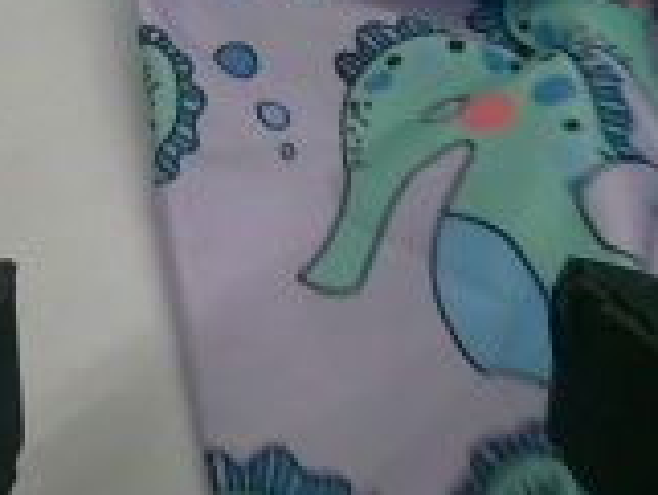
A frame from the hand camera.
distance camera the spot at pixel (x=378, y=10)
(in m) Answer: 0.163 m
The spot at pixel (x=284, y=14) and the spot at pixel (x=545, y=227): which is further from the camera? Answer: the spot at pixel (x=284, y=14)
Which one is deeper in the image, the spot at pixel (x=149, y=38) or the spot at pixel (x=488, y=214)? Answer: the spot at pixel (x=149, y=38)
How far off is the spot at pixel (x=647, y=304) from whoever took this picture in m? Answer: 0.093 m
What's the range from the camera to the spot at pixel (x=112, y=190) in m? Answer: 0.151 m
